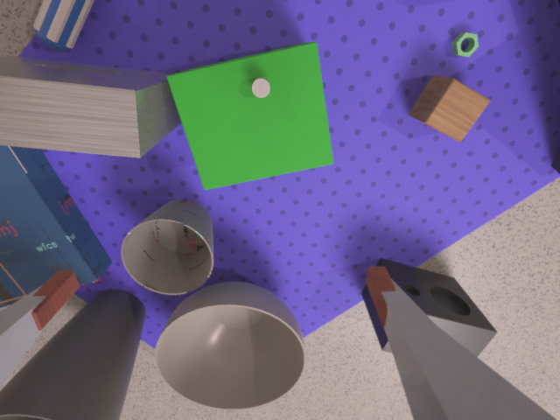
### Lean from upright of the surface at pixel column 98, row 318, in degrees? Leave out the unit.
8

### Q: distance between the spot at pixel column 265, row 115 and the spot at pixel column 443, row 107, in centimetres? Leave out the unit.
11.3

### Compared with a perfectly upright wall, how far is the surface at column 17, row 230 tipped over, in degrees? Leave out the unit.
90

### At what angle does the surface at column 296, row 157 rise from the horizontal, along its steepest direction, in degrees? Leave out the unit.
0

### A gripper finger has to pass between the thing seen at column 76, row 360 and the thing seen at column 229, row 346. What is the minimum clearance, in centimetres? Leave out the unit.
1.8

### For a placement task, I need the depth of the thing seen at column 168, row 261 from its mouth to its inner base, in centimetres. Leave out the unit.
4.1

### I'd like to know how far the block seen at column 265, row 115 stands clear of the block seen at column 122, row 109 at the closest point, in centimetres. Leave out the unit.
0.6

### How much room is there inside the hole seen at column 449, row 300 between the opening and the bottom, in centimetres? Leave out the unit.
0.6

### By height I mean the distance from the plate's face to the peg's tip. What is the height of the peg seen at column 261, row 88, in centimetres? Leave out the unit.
0.9

